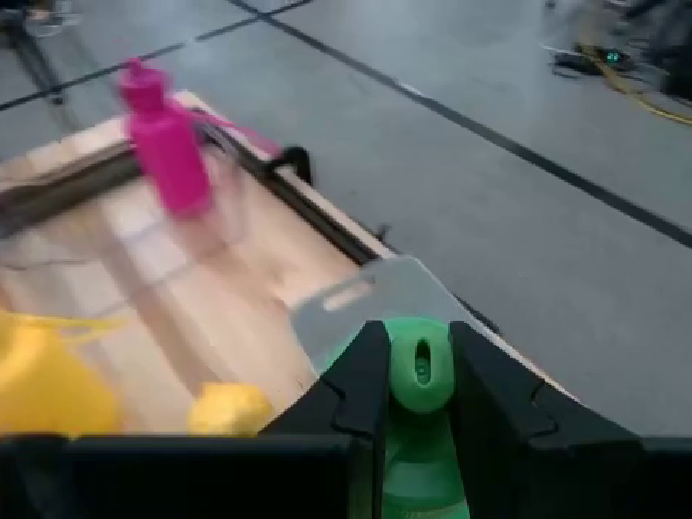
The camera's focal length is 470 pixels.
Question: For the spot at pixel <643, 173> and the spot at pixel <489, 283>, which is farther from the camera? Tell me briefly.
Answer: The farther one is the spot at pixel <643, 173>.

Question: Find the depth of the spot at pixel <157, 85>. Tell me briefly.
Answer: 1.7 feet from the camera.

Question: Which is nearer to us in this shot, the spot at pixel <18, 244> or the spot at pixel <401, 26>? Tell me briefly.
Answer: Should be the spot at pixel <18, 244>.

Question: Of the spot at pixel <267, 69> and the spot at pixel <502, 166>, is the latter farther from the camera?
Answer: no

Question: Could you tell me how far apart the spot at pixel <401, 26> and the spot at pixel <18, 244> really are? Tell me briefly.
Answer: 9.7 feet or so.

Question: How far from the spot at pixel <489, 283> is the spot at pixel <157, 85>? Tell me briefly.
Answer: Looks like 4.4 feet.

